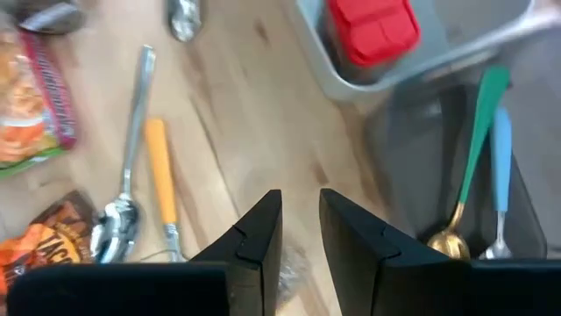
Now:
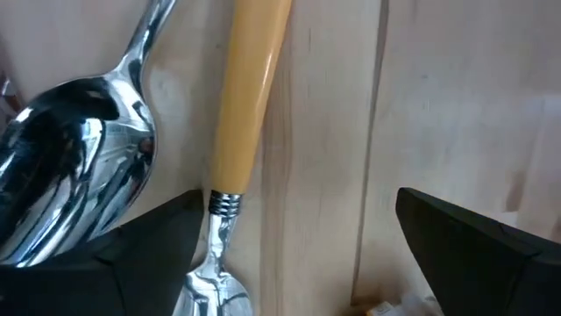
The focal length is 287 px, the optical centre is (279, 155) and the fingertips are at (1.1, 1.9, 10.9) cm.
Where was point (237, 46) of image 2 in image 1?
[157, 176]
